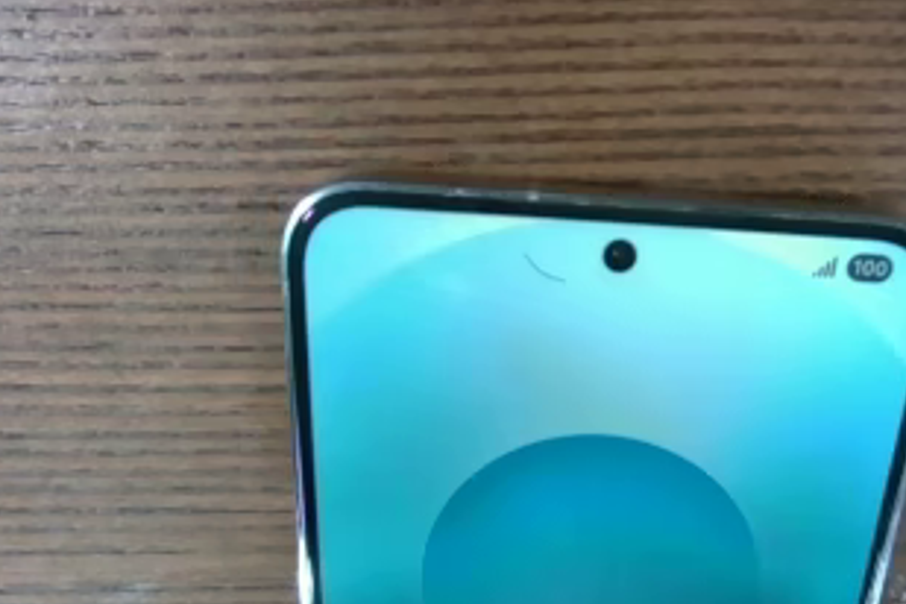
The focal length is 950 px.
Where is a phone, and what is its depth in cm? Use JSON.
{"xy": [608, 379], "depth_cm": 10.7}
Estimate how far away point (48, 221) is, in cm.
10.7
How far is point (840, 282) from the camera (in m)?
0.102
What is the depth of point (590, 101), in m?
0.103
